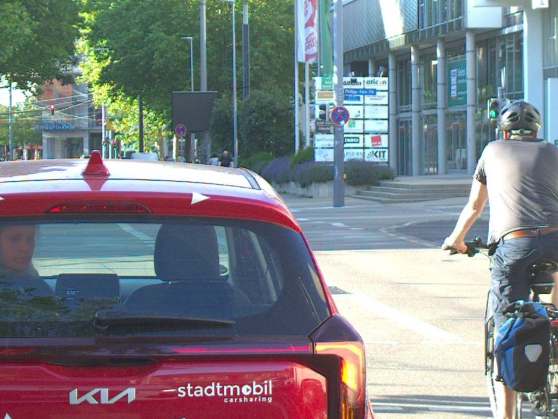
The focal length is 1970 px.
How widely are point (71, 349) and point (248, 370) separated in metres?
0.47

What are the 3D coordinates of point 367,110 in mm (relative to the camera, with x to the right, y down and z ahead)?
(2683, -2997, 59908)

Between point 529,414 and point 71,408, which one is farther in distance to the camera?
point 529,414

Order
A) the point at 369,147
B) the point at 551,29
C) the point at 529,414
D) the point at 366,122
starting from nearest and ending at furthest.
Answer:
1. the point at 529,414
2. the point at 366,122
3. the point at 369,147
4. the point at 551,29

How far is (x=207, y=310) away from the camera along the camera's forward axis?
17.1ft

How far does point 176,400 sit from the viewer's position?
5.14m

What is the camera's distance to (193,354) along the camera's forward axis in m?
5.18

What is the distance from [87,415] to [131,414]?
0.12 metres

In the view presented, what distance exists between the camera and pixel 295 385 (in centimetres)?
516

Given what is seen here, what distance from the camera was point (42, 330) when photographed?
5.11 m

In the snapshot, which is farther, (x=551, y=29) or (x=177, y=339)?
(x=551, y=29)

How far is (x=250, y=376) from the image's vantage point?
517 centimetres

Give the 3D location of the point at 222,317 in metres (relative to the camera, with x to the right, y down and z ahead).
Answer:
(-0.15, 0.28, 5.18)

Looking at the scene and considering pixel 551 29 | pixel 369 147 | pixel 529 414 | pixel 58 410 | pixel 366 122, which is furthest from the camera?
pixel 551 29

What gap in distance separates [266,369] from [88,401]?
0.48m

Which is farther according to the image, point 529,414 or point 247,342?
point 529,414

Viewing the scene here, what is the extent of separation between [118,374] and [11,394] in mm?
282

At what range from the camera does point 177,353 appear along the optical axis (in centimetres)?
513

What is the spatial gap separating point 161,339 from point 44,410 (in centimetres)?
36

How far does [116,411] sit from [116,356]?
0.46ft

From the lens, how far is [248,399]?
17.0 ft

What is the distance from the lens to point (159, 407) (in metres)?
5.14

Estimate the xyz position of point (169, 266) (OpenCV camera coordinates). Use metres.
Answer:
(-0.30, 0.15, 5.29)
